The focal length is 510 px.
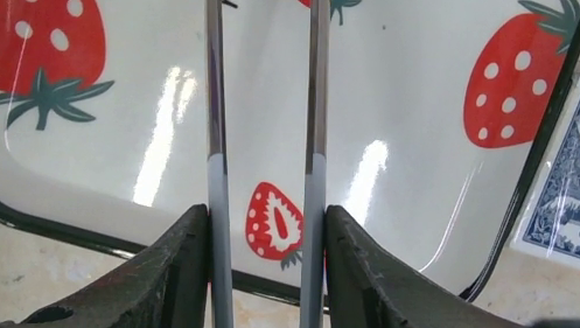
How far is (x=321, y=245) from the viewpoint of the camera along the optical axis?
0.142 meters

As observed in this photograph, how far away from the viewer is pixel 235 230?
0.821 feet

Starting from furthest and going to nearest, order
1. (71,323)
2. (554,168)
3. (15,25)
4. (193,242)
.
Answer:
(554,168) → (15,25) → (193,242) → (71,323)

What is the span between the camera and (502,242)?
249mm

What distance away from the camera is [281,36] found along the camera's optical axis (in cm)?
23.4

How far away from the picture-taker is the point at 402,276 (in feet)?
0.310

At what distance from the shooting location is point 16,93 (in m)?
0.228

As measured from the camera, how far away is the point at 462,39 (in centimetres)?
24.0

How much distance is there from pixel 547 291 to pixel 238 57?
205 mm

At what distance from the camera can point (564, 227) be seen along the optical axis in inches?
9.72

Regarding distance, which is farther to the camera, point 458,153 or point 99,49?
point 458,153

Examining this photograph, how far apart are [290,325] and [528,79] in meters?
0.171

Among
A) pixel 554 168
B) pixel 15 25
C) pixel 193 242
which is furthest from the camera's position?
pixel 554 168

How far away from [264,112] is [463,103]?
3.84 inches

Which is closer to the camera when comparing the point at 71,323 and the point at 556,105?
the point at 71,323

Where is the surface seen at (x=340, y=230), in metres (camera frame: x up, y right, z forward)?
(-0.016, 0.012, 0.120)

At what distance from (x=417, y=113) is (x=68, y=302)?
0.649 feet

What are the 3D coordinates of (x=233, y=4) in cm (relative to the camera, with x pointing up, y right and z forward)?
(7.3, -2.6, 22.9)

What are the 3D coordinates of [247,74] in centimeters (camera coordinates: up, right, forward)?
(4.2, -2.0, 23.6)

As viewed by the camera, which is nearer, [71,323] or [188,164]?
[71,323]

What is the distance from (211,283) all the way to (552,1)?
0.679 ft

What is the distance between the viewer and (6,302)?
0.252 m

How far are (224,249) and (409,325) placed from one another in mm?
77
